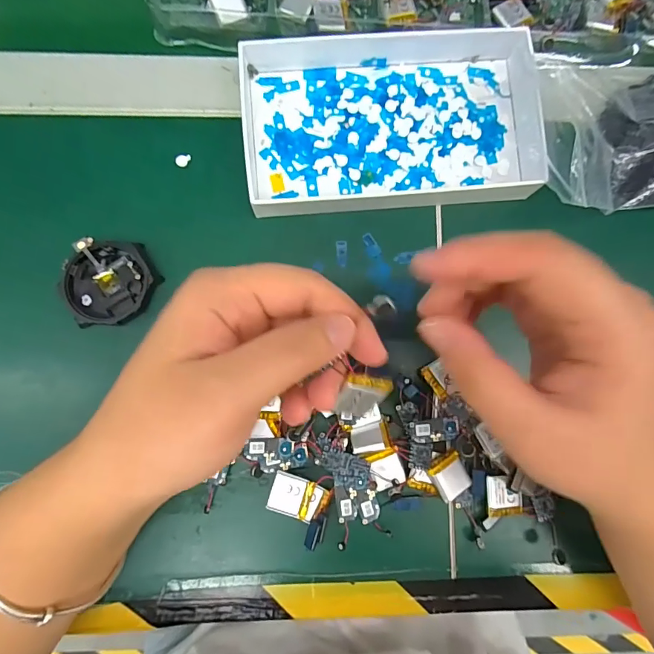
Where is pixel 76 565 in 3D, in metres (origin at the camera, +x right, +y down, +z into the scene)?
(-0.097, 0.092, 0.163)

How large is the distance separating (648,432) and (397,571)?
0.506 ft

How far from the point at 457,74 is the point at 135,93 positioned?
207mm

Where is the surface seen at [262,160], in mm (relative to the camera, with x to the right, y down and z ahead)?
(-40, -104, 264)

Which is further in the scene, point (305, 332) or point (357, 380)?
point (357, 380)

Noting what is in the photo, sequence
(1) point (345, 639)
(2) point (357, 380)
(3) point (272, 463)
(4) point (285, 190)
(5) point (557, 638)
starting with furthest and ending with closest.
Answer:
(5) point (557, 638) > (1) point (345, 639) > (4) point (285, 190) > (3) point (272, 463) > (2) point (357, 380)

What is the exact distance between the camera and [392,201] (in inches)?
10.51

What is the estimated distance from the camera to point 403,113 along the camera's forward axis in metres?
0.268

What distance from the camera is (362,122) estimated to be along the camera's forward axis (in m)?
0.266

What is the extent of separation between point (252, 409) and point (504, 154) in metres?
0.235

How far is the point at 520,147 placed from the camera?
0.885 ft

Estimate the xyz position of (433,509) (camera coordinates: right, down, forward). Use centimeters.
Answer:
(6.2, 10.7, 24.5)

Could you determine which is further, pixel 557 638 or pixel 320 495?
pixel 557 638

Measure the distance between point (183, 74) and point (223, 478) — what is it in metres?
0.250

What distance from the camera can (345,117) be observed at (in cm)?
26.7

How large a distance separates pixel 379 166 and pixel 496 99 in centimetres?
9.0

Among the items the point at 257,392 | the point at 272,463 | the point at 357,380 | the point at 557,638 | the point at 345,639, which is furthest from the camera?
the point at 557,638

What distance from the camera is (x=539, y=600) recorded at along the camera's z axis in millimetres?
243

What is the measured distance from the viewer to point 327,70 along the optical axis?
271mm

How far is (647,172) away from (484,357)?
0.205 meters

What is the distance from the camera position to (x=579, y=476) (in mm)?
150

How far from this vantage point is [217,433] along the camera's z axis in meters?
0.133

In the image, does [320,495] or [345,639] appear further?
[345,639]
